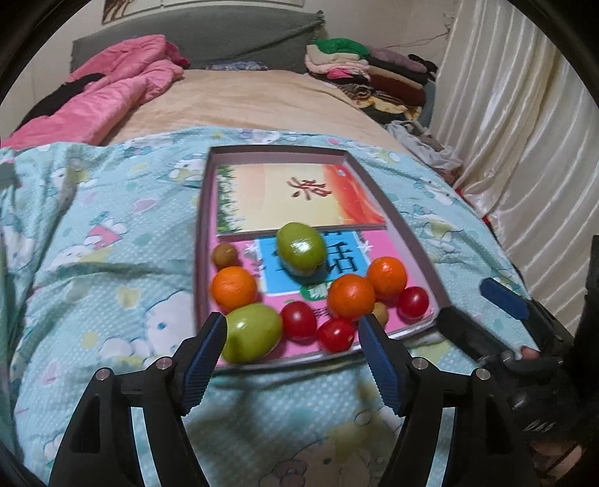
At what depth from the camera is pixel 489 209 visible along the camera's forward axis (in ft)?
3.32

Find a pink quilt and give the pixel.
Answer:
(112, 93)

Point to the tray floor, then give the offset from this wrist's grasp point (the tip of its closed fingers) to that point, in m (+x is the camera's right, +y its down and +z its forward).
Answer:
(299, 194), offset (0.006, -0.111, 0.149)

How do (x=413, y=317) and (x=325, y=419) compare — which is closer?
(x=325, y=419)

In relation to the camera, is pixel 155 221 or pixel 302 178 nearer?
pixel 155 221

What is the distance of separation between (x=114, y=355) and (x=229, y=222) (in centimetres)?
17.1

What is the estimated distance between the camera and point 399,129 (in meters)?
1.23

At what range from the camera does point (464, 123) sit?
1.11 metres

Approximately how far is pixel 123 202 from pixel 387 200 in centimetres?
34.1

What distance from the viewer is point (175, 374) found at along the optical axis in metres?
0.07

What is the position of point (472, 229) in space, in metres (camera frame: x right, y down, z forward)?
(0.330, -0.051, 0.336)

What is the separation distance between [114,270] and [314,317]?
0.19m

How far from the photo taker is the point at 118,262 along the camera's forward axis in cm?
16.7

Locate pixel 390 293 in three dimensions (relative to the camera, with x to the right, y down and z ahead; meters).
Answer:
(0.085, 0.033, 0.192)

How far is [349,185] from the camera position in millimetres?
315

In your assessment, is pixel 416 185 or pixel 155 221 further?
pixel 416 185

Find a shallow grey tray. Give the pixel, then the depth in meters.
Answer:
(405, 230), 0.251 meters

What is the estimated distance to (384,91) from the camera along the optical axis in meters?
1.25

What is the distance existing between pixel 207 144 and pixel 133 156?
13.7cm

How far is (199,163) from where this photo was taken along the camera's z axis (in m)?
0.32
